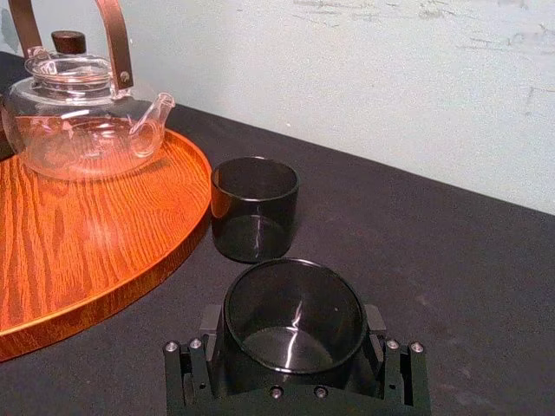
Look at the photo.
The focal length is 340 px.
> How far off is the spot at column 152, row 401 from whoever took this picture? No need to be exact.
17cm
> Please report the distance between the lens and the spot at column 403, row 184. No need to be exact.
39cm
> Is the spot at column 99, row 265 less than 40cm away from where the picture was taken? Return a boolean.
True
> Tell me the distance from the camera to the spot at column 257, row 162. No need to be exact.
28cm
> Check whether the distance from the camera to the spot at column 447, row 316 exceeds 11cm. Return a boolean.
True
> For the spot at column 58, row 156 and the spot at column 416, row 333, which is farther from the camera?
The spot at column 58, row 156
